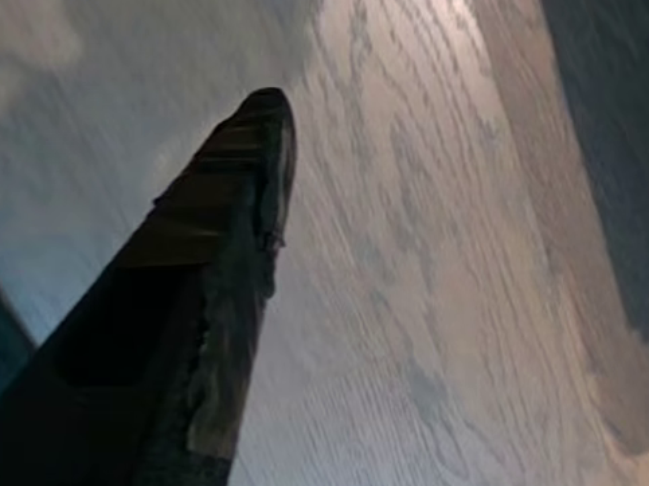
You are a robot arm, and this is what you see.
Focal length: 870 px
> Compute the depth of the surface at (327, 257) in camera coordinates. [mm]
Close to 599 mm.
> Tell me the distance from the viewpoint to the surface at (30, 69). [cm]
About 54.7 cm from the camera.
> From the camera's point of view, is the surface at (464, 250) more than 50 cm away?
Yes
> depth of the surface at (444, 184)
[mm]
582 mm from the camera.
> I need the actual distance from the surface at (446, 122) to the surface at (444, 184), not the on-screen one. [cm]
I get 4.3 cm.
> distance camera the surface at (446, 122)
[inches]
It's about 22.3 in away.
